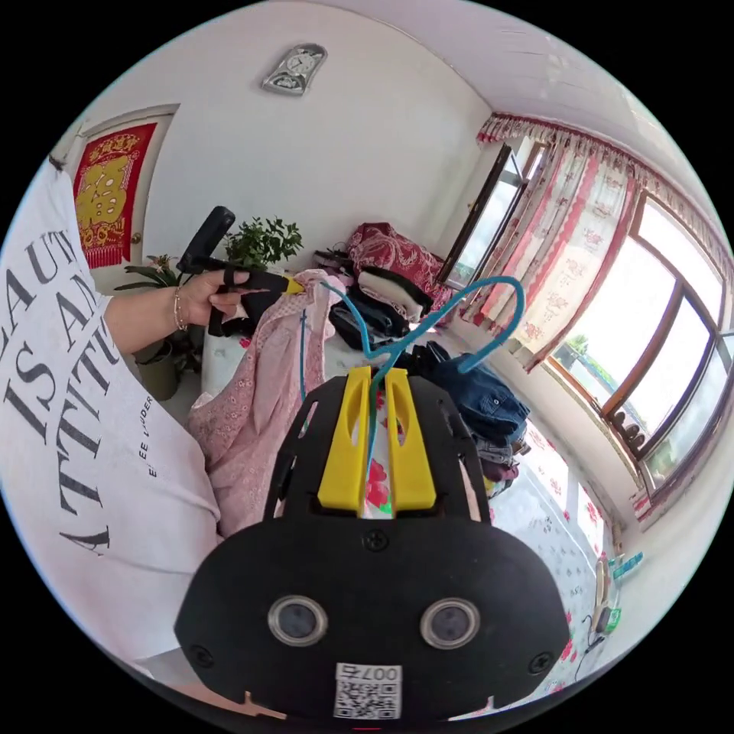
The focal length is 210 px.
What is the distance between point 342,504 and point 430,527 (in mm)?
27

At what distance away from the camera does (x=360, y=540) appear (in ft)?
0.145

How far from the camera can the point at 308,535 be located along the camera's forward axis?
0.045 meters

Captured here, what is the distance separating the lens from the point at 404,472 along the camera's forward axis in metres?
0.066

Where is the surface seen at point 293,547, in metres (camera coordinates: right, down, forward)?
(-0.019, 0.043, 0.042)

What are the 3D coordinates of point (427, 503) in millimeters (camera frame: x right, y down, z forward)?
(18, 39, 57)

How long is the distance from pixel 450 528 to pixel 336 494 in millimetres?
35

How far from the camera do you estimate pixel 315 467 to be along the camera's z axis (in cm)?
6.8

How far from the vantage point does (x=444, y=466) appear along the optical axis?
0.066m

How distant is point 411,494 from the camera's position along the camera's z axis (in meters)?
0.060

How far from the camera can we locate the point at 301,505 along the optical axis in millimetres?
57

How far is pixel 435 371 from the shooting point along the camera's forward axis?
78.5 cm

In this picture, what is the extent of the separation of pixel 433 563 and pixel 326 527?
28mm

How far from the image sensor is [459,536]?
0.043m

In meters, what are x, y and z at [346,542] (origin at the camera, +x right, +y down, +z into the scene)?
(-0.005, 0.041, 0.044)
